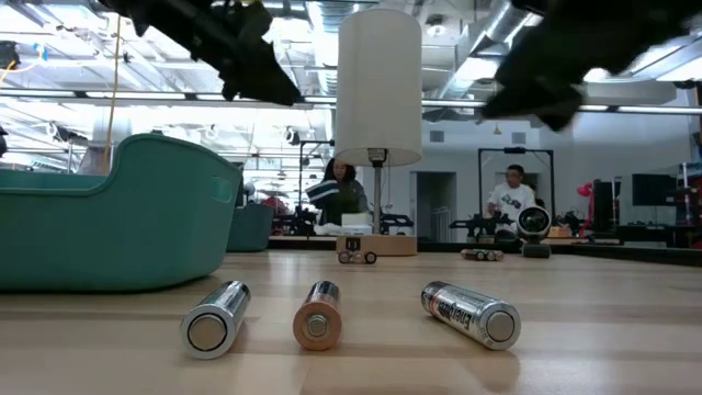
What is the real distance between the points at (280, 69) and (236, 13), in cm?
8.9
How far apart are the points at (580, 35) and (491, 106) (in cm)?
6.7
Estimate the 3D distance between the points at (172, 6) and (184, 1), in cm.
1.6
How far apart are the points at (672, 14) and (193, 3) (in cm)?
47.5
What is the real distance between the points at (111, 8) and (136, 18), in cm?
6.8
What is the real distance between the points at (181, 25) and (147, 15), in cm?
4.1
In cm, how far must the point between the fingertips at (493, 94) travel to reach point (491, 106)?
1.9
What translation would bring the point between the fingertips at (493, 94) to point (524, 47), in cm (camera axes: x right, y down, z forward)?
1.0, -2.2, -2.4
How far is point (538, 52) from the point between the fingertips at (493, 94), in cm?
3.6
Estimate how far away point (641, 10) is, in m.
0.191
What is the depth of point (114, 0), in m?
0.436
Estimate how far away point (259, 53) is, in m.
0.451
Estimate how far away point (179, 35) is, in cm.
44.7
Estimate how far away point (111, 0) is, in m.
0.438
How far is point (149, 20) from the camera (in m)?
0.440
